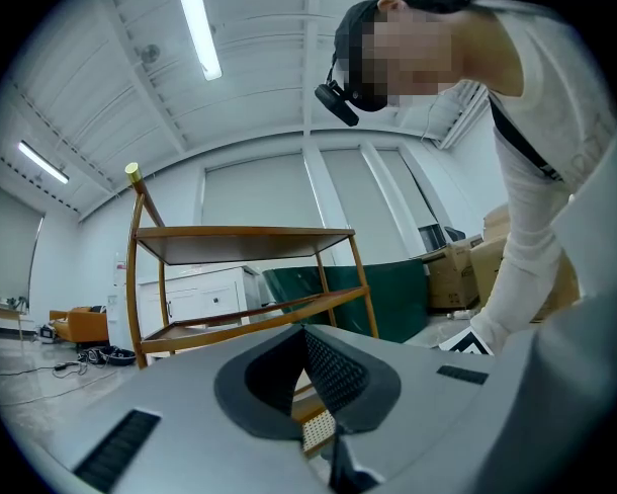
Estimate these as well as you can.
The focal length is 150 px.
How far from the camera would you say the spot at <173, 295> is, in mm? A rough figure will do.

924

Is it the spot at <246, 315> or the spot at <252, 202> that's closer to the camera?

spot at <246, 315>

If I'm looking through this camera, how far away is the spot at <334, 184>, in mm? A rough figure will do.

2137

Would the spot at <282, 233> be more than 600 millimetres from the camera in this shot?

No.

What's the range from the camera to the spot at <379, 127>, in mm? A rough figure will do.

2166

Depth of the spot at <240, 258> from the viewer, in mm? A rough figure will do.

559

